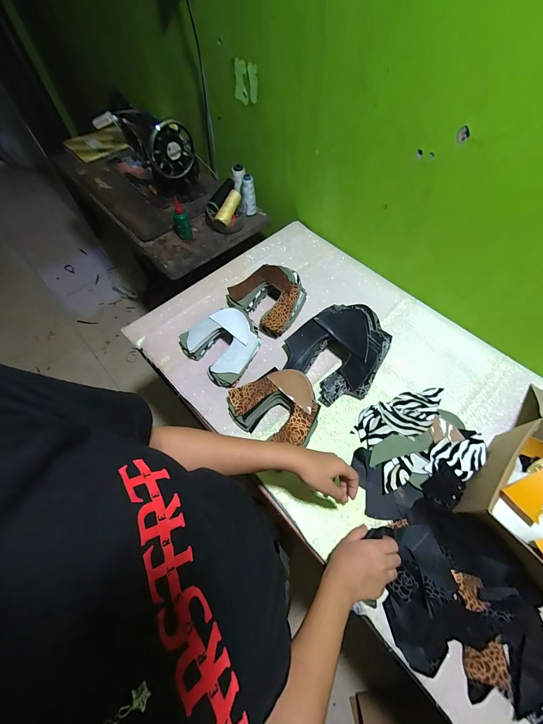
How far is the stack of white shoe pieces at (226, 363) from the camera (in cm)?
64.9
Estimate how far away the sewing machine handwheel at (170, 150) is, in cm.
81.2
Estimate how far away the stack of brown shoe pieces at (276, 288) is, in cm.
70.8
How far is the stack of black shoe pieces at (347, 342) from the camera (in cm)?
62.5
